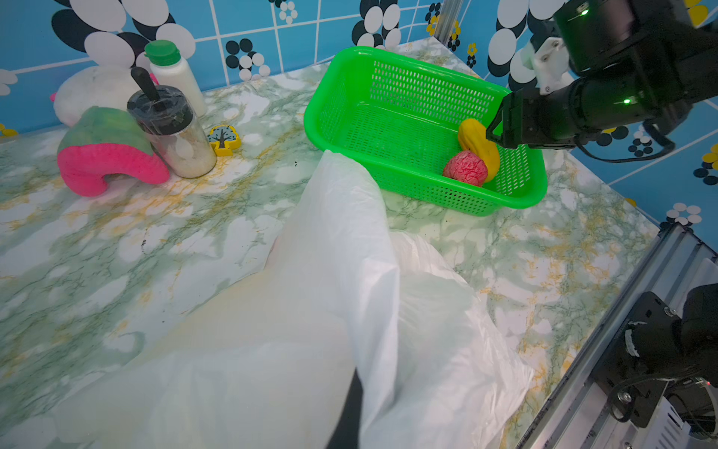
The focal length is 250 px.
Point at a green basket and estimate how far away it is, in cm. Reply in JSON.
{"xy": [390, 106], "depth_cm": 54.2}
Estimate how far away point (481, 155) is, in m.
0.456
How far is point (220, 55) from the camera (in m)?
0.494
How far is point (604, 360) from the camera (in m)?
0.351
